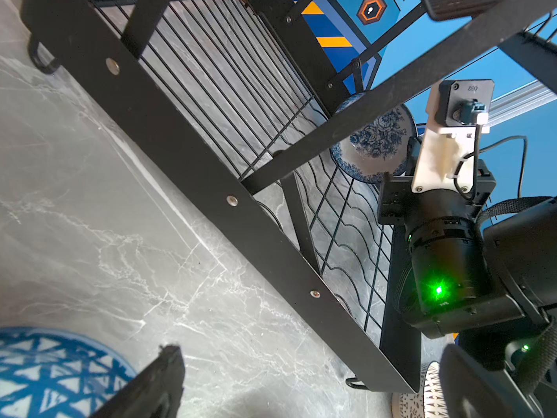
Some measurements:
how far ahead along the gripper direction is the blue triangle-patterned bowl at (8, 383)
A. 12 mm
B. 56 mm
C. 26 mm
A
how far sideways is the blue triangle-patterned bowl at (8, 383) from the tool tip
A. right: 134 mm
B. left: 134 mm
B
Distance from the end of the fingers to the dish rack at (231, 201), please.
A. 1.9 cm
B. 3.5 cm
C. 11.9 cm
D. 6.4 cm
C
